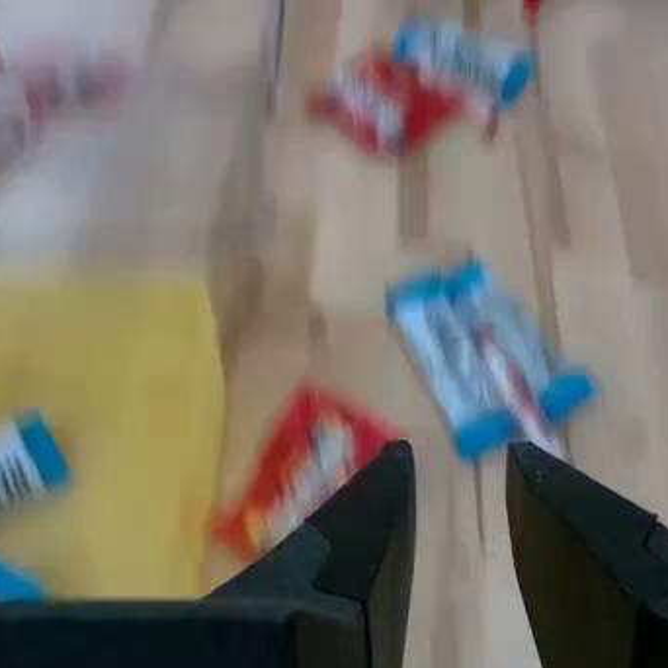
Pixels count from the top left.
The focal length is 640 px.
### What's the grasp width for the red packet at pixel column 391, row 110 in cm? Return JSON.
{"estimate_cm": 7.0}

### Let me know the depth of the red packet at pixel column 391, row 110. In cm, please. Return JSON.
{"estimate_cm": 39.0}

